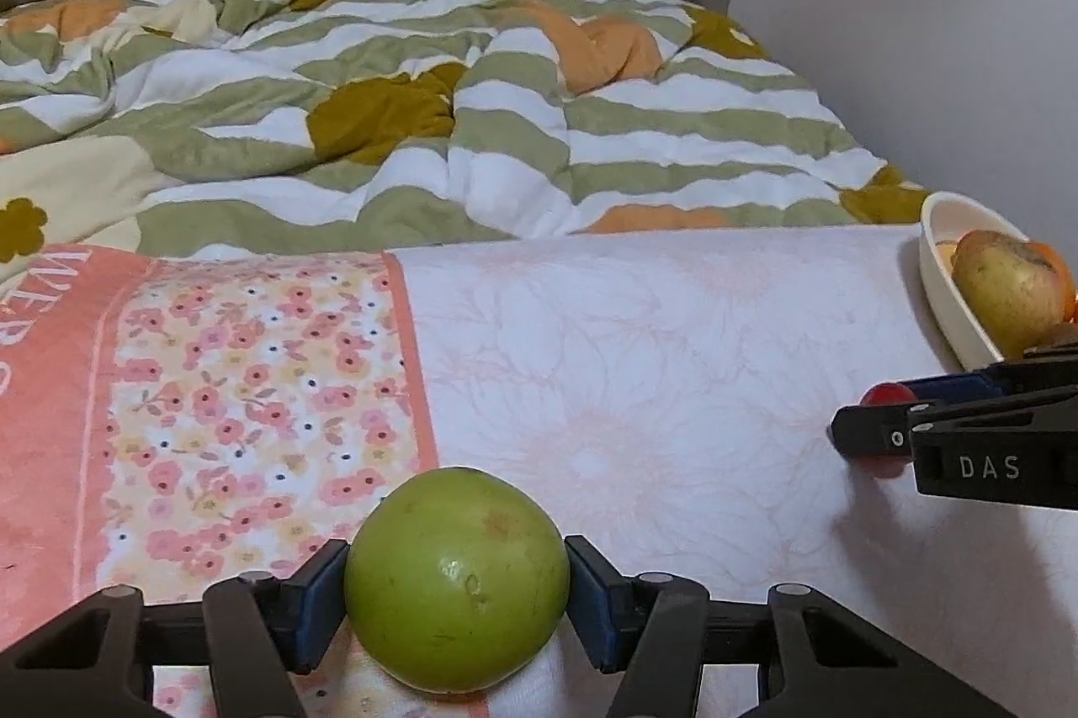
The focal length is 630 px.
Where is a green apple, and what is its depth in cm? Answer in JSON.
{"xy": [455, 569], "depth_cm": 12.0}
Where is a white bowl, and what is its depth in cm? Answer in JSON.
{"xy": [946, 217], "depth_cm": 28.7}
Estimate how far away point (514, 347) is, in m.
0.220
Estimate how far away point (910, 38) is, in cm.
67.9
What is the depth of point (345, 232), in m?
0.479
